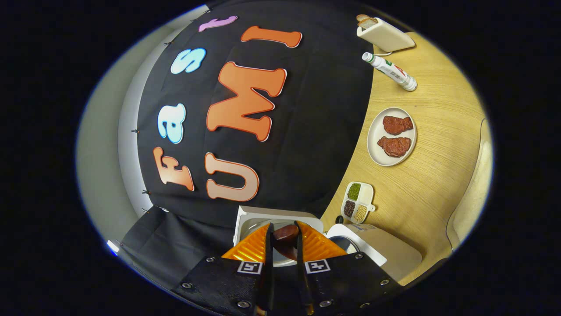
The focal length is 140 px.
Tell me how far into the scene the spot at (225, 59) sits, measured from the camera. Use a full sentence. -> The camera sees the spot at (225, 59) at a depth of 46.2 cm.
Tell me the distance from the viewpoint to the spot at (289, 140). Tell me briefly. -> The depth of the spot at (289, 140) is 65.0 cm.
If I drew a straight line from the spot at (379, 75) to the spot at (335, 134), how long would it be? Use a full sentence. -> The spot at (379, 75) and the spot at (335, 134) sit about 41.9 cm from each other.
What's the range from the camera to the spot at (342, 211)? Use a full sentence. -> From the look of it, the spot at (342, 211) is 50.6 cm from the camera.
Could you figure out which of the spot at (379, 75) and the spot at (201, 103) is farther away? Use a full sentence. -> Comparing the spot at (379, 75) with the spot at (201, 103), the object at greater depth is the spot at (201, 103).
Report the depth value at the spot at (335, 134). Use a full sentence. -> From the look of it, the spot at (335, 134) is 64.6 cm from the camera.
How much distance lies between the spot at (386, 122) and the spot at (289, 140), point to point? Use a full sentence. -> A straight line from the spot at (386, 122) to the spot at (289, 140) would be 43.2 cm long.
